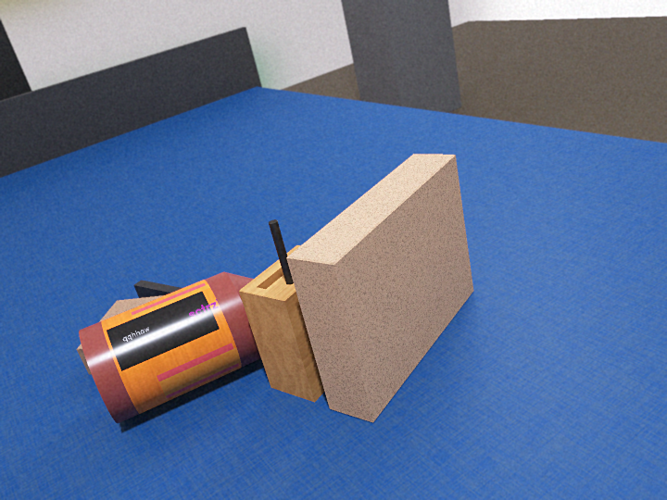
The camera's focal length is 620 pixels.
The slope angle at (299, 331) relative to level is 90°.
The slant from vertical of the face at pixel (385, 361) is 0°.
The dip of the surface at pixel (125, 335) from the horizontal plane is 29°.
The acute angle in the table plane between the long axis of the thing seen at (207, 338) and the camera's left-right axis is 25°.
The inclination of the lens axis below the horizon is 27°.
